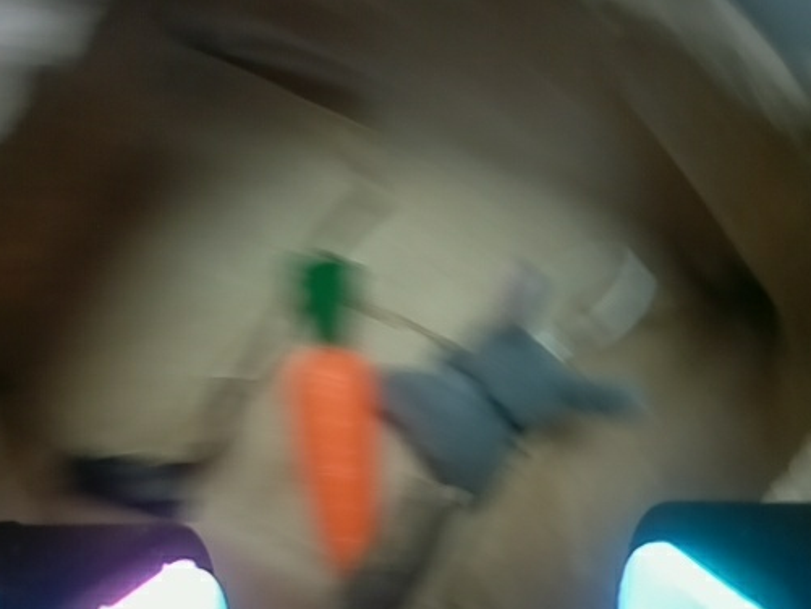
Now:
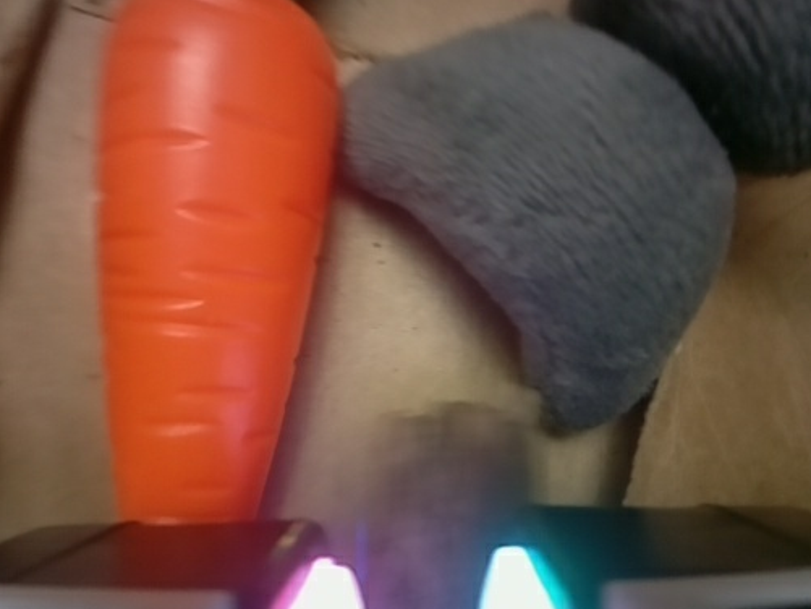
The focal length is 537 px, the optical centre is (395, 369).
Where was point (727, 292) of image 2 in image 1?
[550, 462]
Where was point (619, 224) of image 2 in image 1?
[481, 440]
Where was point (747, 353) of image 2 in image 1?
[553, 491]
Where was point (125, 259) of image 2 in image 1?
[311, 402]
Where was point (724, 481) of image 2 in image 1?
[529, 545]
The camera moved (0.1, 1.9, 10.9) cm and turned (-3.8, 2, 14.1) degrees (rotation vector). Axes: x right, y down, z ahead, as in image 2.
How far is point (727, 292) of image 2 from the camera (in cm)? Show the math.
Same point in image 1: (550, 462)
Lens distortion: too large to triangulate
Depth ≈ 8.2 cm
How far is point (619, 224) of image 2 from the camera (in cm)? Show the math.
Same point in image 1: (481, 440)
Lens distortion: small
Corrected for the turn = (481, 440) rotated by (3.8, -2, -14.1) degrees = (472, 384)
Disparity in y = 384 - 224 = 160 px
Pixels from centre = 384 - 369 = 15 px
Depth = (focal length * move down - pixels from centre * move ahead) / disparity = (537 * 1.9 - 15 * 10.9) / 160 = (1020.3 - 163.5) / 160 = 856.8 / 160 = 5.4 cm
